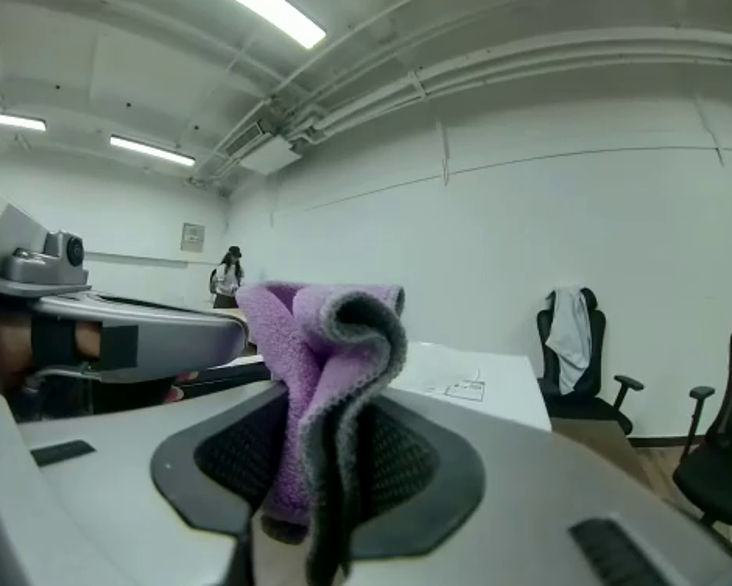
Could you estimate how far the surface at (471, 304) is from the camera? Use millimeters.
Approximately 1884 mm.

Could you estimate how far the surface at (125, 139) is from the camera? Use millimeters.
Approximately 1604 mm.

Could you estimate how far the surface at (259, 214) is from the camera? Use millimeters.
Approximately 3595 mm.

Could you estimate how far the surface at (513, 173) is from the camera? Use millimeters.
Approximately 1643 mm.

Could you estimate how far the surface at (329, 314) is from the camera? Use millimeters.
Approximately 79 mm.

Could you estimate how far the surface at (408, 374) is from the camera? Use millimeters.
Approximately 364 mm.

